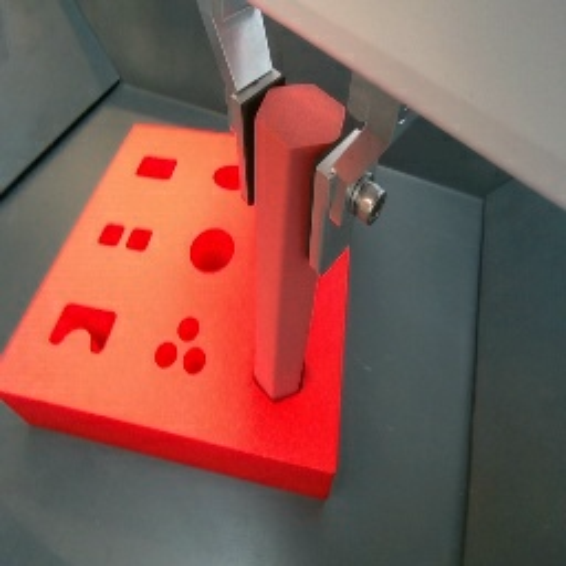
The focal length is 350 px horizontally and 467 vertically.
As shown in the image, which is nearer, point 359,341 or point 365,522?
point 365,522

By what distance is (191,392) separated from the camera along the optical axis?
0.225m

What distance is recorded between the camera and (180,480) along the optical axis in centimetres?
24.8

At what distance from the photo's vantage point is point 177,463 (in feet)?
0.832

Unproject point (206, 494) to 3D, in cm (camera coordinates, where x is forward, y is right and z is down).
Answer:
(24.3, -5.0, 11.2)

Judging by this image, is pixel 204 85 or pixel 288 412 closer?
pixel 288 412

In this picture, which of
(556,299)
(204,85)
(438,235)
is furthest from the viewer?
(204,85)

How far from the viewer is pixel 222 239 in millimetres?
298

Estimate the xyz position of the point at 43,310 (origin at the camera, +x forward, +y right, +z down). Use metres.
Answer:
(0.255, -0.174, 0.016)

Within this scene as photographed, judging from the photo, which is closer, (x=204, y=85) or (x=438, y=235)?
(x=438, y=235)

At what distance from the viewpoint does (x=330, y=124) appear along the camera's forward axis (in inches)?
5.10

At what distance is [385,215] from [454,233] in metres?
0.071

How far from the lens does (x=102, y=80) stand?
475 millimetres

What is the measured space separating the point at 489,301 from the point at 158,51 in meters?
0.446

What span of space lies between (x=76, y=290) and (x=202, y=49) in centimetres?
28.2

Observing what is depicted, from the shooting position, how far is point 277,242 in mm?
152

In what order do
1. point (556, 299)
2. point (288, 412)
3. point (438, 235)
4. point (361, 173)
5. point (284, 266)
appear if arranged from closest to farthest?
point (361, 173)
point (284, 266)
point (288, 412)
point (556, 299)
point (438, 235)

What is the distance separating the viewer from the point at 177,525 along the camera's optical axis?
0.768 feet

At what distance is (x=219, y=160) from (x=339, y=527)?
256 mm

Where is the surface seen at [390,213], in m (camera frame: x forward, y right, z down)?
(0.373, 0.123, -0.056)

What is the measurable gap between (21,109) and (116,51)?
137 mm

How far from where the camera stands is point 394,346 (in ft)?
0.977

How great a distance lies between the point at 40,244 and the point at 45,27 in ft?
0.784
